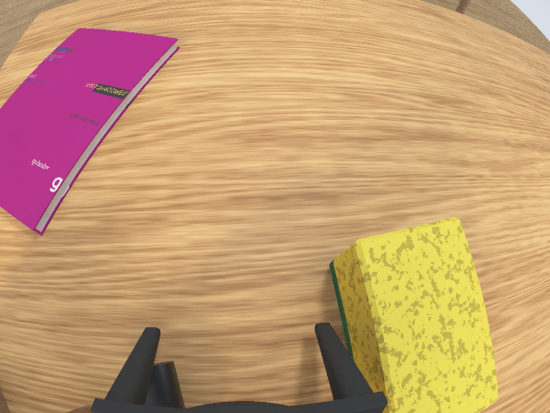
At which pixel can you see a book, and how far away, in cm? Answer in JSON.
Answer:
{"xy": [61, 120], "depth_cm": 16.4}

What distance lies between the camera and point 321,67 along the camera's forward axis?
221mm

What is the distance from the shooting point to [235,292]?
0.471ft

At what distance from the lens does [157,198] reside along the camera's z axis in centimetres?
15.9

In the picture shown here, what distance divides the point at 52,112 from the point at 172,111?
3.76 inches

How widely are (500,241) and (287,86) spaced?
0.20 meters

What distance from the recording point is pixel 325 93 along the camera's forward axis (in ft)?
0.68

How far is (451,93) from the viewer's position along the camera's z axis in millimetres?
234

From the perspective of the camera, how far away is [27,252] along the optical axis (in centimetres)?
13.4

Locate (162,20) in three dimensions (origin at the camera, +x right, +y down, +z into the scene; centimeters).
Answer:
(-10.4, -18.4, 23.5)

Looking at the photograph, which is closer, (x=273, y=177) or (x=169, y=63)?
(x=273, y=177)

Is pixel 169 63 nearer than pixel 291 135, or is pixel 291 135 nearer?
pixel 291 135

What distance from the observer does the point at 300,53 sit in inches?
8.89

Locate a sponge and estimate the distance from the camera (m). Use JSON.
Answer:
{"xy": [417, 324], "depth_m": 0.107}

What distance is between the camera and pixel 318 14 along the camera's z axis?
0.856 ft

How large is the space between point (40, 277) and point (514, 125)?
16.72 inches

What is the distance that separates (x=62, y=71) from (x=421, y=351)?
0.31 m

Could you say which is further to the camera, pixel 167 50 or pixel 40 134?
pixel 167 50

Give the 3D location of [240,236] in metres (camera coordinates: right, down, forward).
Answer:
(-0.018, 0.016, 0.156)
